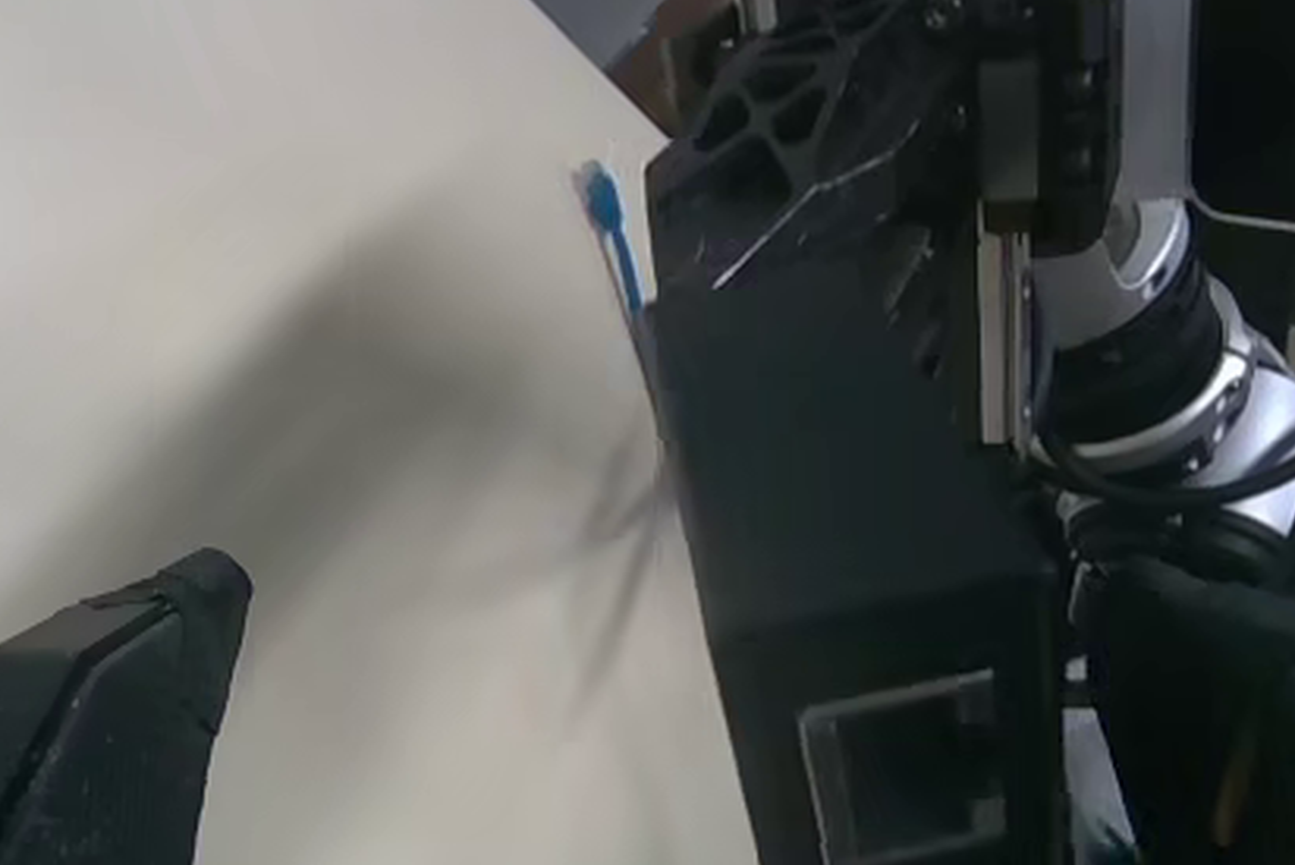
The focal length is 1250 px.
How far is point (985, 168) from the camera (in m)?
0.146
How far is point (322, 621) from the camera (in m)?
0.252
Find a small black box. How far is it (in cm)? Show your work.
Pixel: (875, 583)
Opposite edges: (735, 747), (1057, 678)
Apparent span = sqrt((1057 - 735)^2 + (747 - 678)^2) = 329 px
Actual span: about 2.0 cm
Distance = focal length * actual span / apparent span = 1250 * 2.0 / 329 = 7.6 cm
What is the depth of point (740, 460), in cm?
8.3
